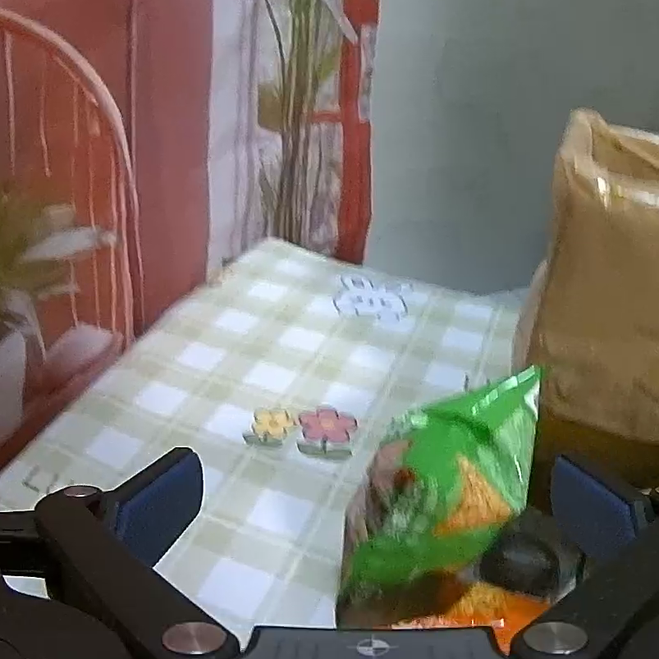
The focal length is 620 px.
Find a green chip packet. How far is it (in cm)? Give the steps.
Location: (488, 426)
Edge pixels: (414, 410), (469, 563)
Size in the image = √((469 − 414)² + (563 − 410)²) = 163 px
Physical size ≈ 8.1 cm
Distance from the camera = focal length × physical size / size in the image = 620 × 8.1 / 163 = 30.8 cm
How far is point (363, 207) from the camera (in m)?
0.932
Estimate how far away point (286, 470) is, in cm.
39.6
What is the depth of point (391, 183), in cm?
129.6
